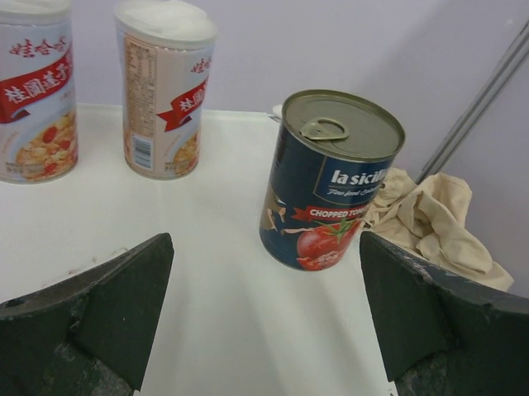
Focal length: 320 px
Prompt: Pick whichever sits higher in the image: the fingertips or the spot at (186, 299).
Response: The fingertips

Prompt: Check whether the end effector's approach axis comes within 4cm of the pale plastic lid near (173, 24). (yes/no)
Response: No

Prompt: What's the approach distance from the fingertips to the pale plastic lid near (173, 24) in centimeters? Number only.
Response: 13.4

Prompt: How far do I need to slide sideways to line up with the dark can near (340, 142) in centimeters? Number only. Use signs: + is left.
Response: -4.3

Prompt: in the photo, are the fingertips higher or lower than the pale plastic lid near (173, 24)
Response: Lower

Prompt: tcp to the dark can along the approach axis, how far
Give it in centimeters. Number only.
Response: 5.8

